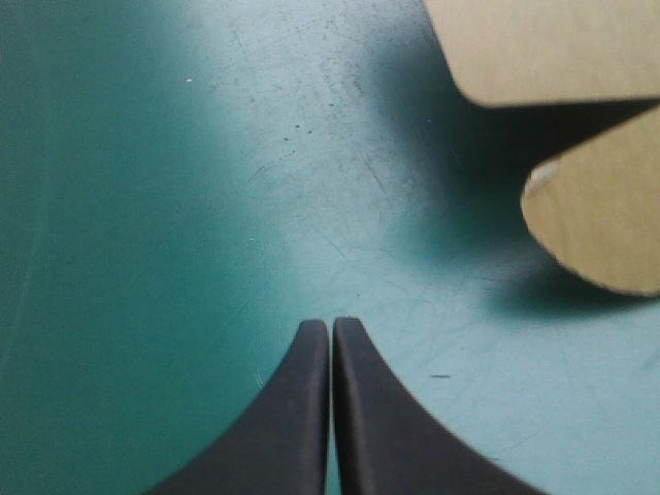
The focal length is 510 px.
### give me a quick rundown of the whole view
Two flat-faced tan pieces sit at the upper right, one above the other, casting soft shadows on a worn teal-green surface. Two dark gripper fingers come in from the bottom edge, close together at their tips. Nothing is visibly held between them.

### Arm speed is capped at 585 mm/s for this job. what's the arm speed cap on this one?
585 mm/s

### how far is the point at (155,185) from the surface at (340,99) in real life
141 millimeters

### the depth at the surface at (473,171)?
317 millimeters

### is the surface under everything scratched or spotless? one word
Scratched

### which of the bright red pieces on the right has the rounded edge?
The pieces on the right are tan, not bright red, and the lower one has the rounded edge.

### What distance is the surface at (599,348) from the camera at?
251 millimeters

